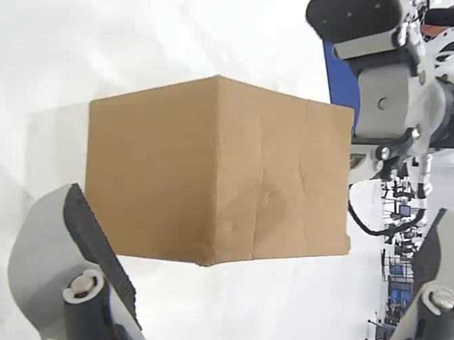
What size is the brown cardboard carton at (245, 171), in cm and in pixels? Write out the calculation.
True size ≈ 14.0 cm
Opposite edges: (86, 167), (347, 174)
Size in the image = √((347 - 86)² + (174 - 167)²) = 261 px
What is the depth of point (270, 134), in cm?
15.3
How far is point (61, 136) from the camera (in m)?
0.157
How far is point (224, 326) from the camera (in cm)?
29.6
